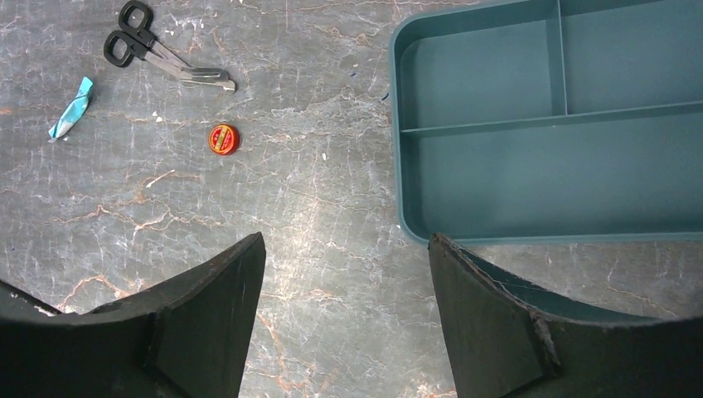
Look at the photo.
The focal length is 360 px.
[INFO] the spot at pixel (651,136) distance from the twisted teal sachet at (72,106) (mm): 471
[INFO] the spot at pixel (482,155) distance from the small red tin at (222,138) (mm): 205
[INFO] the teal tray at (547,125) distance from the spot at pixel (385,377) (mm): 215
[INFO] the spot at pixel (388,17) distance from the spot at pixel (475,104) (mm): 95
